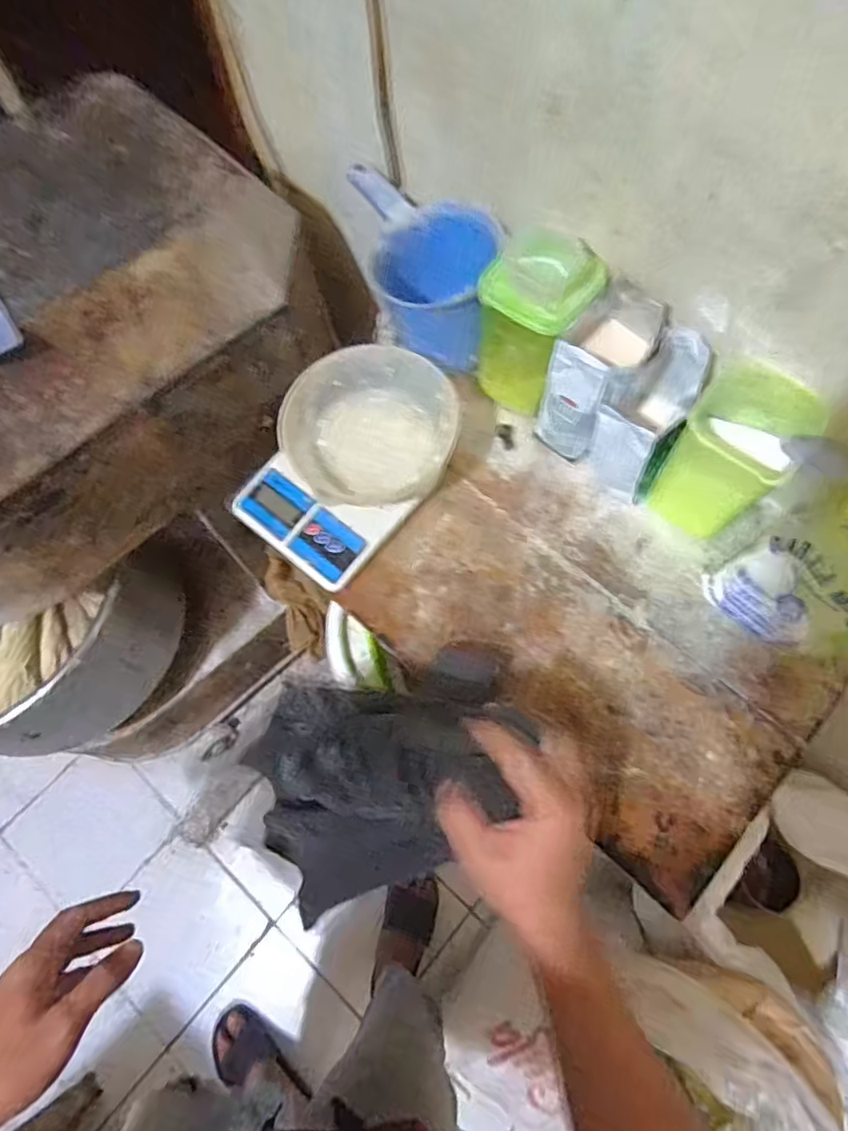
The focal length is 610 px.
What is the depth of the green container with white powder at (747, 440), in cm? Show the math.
Opposite edges: (787, 376), (682, 533)
True size ≈ 17.9 cm
Size in pixels = √((787 - 682)² + (533 - 376)²) = 189 px
Depth = focal length · true size / size in pixels = 610 · 17.9 / 189 = 57.8 cm
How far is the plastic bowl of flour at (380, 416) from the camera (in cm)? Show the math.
Opposite edges: (276, 424), (460, 422)
True size ≈ 19.2 cm
Size in pixels = √((460 - 276)² + (424 - 422)²) = 184 px
Depth = focal length · true size / size in pixels = 610 · 19.2 / 184 = 63.7 cm
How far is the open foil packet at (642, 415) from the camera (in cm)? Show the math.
Opposite edges: (691, 329), (603, 484)
True size ≈ 17.8 cm
Size in pixels = √((691 - 603)² + (484 - 329)²) = 178 px
Depth = focal length · true size / size in pixels = 610 · 17.8 / 178 = 61.0 cm
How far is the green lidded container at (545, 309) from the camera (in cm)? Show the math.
Opposite edges: (577, 238), (489, 397)
True size ≈ 18.4 cm
Size in pixels = √((577 - 489)² + (397 - 238)²) = 182 px
Depth = focal length · true size / size in pixels = 610 · 18.4 / 182 = 61.7 cm
